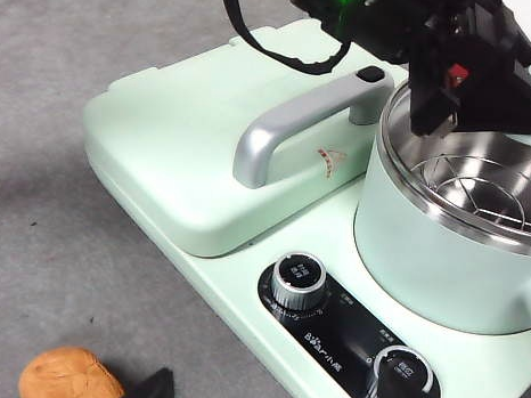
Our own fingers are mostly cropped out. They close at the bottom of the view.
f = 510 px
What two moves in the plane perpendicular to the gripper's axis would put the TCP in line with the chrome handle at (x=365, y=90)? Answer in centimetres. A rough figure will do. Right by 6 cm, up by 5 cm
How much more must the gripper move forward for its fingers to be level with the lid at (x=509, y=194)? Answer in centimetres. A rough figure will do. 24 cm
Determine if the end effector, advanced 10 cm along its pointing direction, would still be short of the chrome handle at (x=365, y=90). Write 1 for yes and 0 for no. 1
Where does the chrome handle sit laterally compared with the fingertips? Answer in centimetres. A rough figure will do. Right by 6 cm
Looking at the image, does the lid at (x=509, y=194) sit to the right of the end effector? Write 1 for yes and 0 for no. 1
